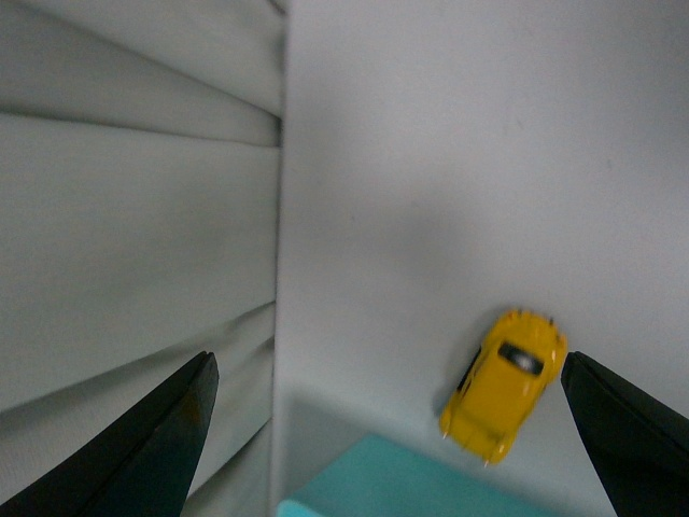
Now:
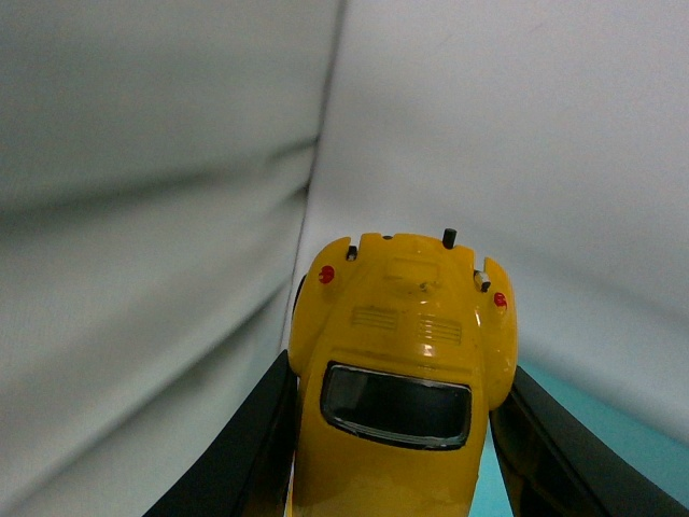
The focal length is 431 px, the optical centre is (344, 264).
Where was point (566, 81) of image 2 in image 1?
[451, 238]
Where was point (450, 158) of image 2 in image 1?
[379, 306]
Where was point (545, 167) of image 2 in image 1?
[453, 305]
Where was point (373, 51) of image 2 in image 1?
[306, 229]
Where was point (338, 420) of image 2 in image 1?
moved
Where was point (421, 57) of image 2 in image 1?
[342, 231]
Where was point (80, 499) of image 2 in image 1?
out of view
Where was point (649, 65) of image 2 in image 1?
[505, 222]
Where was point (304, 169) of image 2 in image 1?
[268, 323]
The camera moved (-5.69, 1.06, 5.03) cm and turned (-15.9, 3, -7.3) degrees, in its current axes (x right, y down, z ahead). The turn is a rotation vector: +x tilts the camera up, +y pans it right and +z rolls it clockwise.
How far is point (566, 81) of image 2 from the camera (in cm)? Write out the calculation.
In image 1: (451, 238)
Lens distortion: small
Corrected for the turn = (451, 238) rotated by (15.9, -3, 7.3) degrees = (443, 127)
Disparity in x = 443 - 566 = -123 px
Pixels from centre = 443 - 344 = 99 px
Depth = (focal length · move right - pixels from centre · move ahead) / disparity = (431 · (-5.69) - 99 · 5.03) / (-123) = (-2452.39 - 497.97) / (-123) = -2950.36 / (-123) = 24.0 cm
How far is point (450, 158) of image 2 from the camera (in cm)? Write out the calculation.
In image 1: (379, 306)
Lens distortion: small
Corrected for the turn = (379, 306) rotated by (15.9, -3, 7.3) degrees = (359, 188)
Disparity in x = 359 - 450 = -91 px
Pixels from centre = 359 - 344 = 15 px
Depth = (focal length · move right - pixels from centre · move ahead) / disparity = (431 · (-5.69) - 15 · 5.03) / (-91) = (-2452.39 - 75.45) / (-91) = -2527.84 / (-91) = 27.8 cm
